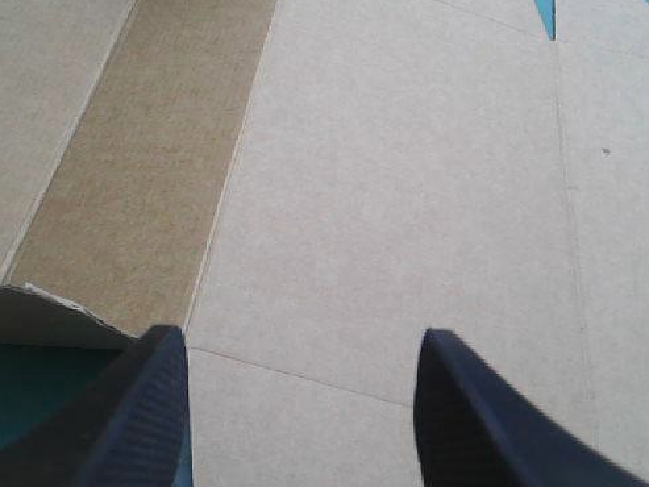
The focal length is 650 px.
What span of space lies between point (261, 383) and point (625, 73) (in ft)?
1.05

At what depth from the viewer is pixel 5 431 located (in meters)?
0.26

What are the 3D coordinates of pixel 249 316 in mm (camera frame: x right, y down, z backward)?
(-35, 34, -301)

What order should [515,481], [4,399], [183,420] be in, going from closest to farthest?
[515,481] < [183,420] < [4,399]

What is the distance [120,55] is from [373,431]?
25.2 centimetres

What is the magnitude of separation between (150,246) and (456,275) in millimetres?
151

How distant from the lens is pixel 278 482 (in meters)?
0.27

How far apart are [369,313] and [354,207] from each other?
0.200ft

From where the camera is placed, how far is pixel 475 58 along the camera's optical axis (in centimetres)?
42.0

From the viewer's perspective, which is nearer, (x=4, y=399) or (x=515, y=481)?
(x=515, y=481)

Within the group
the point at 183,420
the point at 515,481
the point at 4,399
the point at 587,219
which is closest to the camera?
the point at 515,481

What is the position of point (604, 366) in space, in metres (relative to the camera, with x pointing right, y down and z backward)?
(0.132, 0.058, -0.320)

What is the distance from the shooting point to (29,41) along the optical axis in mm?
372

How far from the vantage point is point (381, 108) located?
384 millimetres

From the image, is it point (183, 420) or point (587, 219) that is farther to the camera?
point (587, 219)

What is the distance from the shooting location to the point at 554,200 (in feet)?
1.21

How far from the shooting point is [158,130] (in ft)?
1.14

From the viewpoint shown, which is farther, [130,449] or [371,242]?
[371,242]

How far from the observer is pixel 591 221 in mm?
365

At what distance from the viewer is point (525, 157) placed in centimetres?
38.2

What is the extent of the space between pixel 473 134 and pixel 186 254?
0.18 metres

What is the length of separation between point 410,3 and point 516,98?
0.10m

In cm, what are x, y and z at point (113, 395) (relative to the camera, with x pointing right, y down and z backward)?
(-2.9, 2.1, -9.2)
